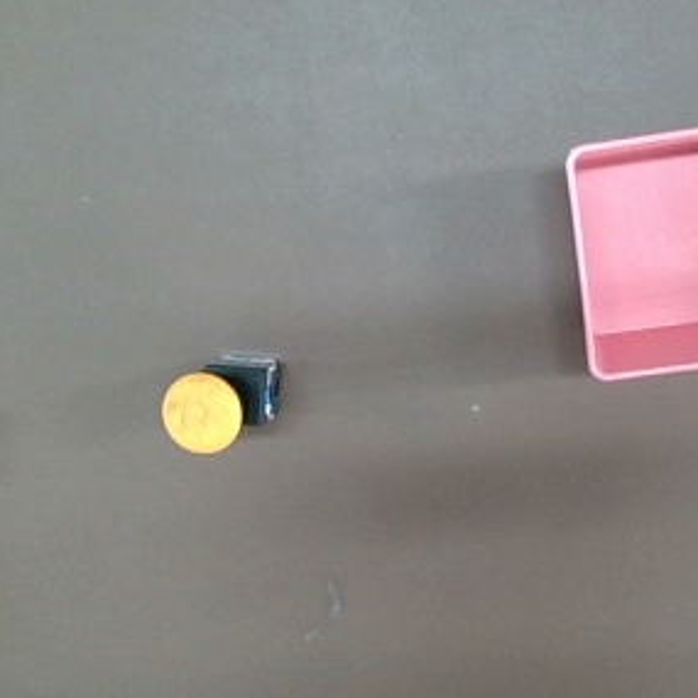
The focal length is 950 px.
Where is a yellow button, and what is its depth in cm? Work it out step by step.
Location: (199, 410)
Edge pixels: (162, 412), (241, 412)
Span in the image = 241 − 162 = 79 px
Physical span ≈ 3.6 cm
Distance from the camera = focal length × physical span / span in the image = 950 × 3.6 / 79 = 43.3 cm
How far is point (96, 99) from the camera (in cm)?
49.3
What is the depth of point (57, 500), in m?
0.541
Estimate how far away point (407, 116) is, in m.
0.490
